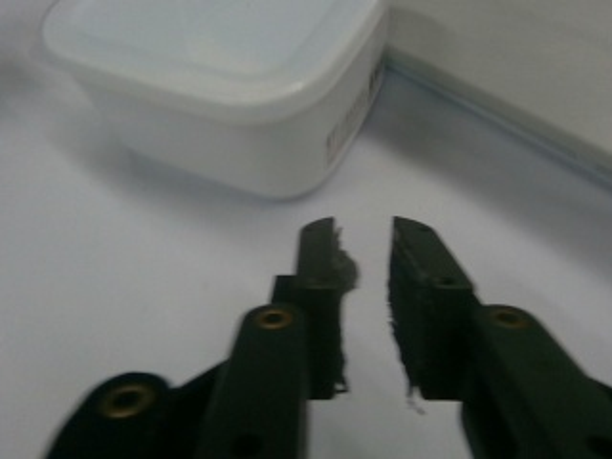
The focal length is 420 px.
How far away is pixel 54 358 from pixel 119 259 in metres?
0.045

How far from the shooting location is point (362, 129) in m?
0.206

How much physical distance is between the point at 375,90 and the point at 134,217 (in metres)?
0.134

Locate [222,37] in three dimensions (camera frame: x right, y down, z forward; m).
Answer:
(-0.051, -0.118, 0.257)

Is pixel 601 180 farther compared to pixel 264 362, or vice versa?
pixel 601 180

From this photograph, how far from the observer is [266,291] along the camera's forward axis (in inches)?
6.65

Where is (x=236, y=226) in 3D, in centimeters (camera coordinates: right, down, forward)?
(-3.1, -0.1, 18.6)

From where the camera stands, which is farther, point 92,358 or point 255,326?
point 92,358

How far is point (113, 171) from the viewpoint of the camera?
211 millimetres

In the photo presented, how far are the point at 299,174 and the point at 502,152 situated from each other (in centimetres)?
9.6

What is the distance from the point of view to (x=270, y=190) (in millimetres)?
183

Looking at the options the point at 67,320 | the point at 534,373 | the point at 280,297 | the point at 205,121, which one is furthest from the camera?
the point at 67,320

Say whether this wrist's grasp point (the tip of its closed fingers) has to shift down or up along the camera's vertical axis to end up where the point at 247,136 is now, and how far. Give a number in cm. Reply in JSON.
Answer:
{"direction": "up", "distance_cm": 4.0}

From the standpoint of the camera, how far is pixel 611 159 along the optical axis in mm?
164

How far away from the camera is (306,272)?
3.36 inches

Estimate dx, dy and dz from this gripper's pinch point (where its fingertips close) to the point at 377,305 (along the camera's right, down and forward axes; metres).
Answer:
(0.013, 0.023, 0.048)

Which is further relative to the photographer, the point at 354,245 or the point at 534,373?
the point at 354,245

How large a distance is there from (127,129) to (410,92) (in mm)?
139

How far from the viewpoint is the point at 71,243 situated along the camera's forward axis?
7.54 inches

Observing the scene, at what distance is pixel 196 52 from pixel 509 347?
24.5cm

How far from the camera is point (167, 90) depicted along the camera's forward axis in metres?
0.143

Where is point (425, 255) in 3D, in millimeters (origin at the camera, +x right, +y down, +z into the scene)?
(25, 5, 87)

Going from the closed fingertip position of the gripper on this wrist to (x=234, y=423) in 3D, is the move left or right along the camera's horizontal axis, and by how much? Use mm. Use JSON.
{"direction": "left", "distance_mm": 24}

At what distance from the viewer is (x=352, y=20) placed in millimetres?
150

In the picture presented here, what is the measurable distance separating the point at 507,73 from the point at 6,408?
25.2 cm

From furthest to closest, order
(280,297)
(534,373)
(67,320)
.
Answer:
(67,320), (280,297), (534,373)

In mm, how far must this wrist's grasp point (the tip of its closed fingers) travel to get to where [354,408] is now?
64
